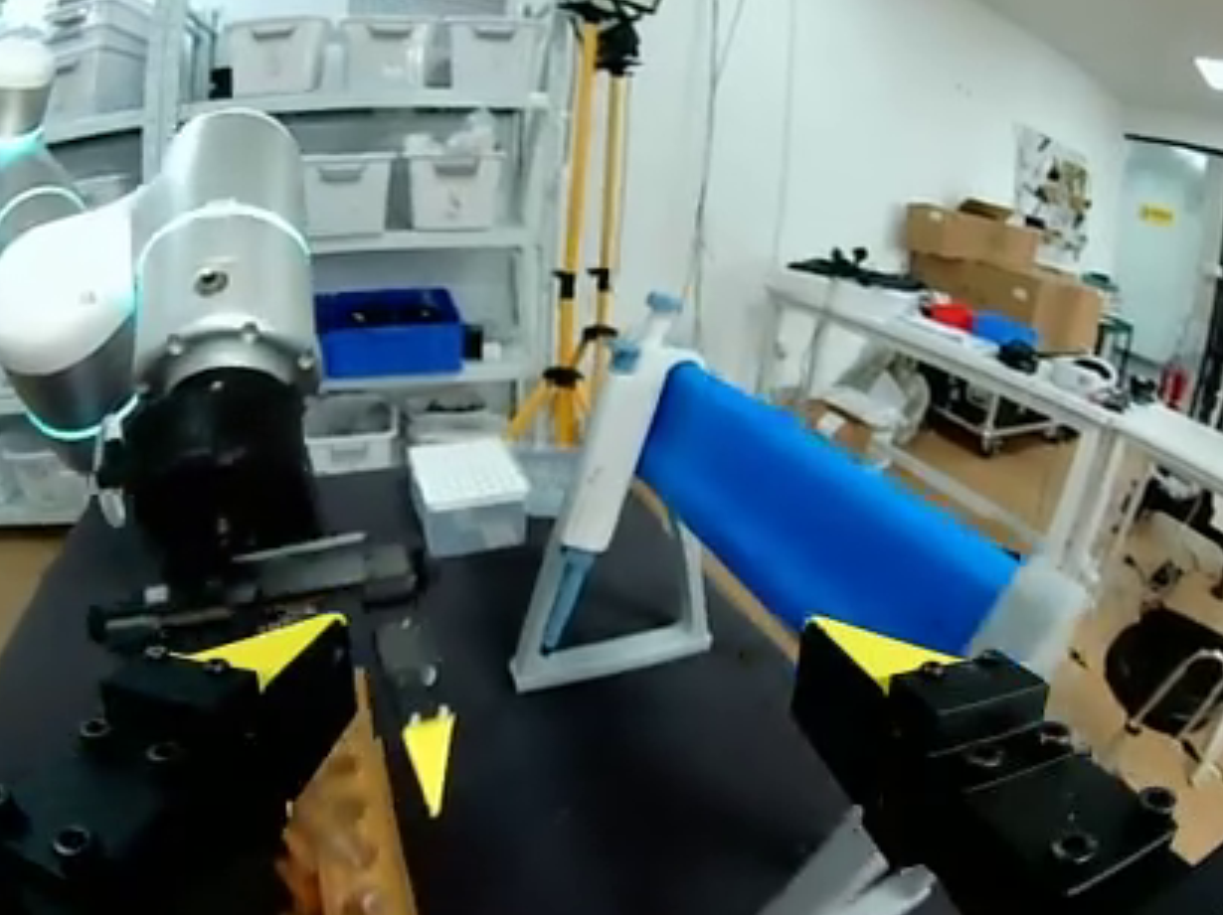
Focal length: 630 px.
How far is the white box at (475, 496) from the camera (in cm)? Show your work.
True size ≈ 10.7 cm
Edges: (416, 503), (526, 491)
Size in pixels = √((526 − 416)² + (503 − 491)²) = 111 px
Depth = focal length × true size ÷ size in pixels = 630 × 10.7 ÷ 111 = 60.7 cm
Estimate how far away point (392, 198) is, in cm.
170.0
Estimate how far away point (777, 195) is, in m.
2.702
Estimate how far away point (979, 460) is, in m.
2.660
